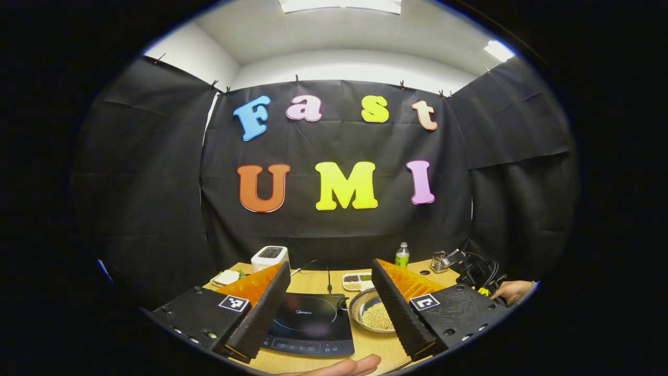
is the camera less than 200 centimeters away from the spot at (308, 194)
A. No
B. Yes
B
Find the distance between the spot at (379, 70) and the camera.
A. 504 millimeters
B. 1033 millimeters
B
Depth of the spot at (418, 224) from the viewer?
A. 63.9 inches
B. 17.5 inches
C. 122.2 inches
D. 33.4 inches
D
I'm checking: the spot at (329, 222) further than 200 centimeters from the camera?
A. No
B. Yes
A
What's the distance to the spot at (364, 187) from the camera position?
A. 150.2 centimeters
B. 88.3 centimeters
B
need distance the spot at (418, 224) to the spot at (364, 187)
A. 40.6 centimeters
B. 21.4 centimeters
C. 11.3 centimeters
A
